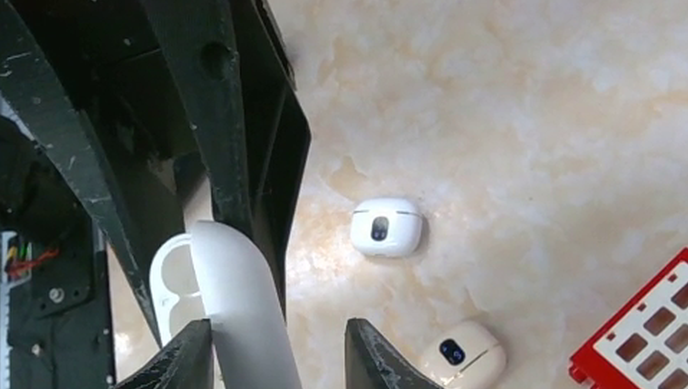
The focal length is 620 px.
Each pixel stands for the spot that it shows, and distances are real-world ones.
the point at [158, 246] ↔ the point at [43, 188] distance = 0.43 meters
depth reading for the point at [547, 125] = 0.48 meters
the point at [510, 13] depth estimate = 0.53 meters
depth of the point at [361, 108] = 0.54 meters
